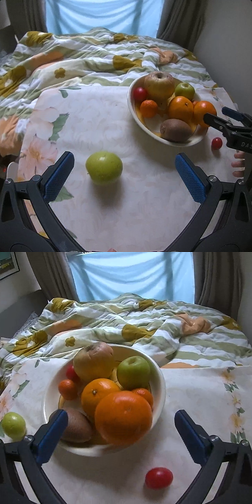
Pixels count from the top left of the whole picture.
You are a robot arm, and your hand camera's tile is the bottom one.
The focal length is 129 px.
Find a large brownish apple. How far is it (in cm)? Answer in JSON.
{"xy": [93, 361], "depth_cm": 18.5}
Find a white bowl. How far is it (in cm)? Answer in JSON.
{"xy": [160, 382], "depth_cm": 17.4}
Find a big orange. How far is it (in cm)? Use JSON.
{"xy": [123, 417], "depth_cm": 10.9}
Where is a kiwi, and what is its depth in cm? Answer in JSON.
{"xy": [76, 427], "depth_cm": 13.7}
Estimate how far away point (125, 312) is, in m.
0.86
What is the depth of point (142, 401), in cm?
12.0
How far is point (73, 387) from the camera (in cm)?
19.9
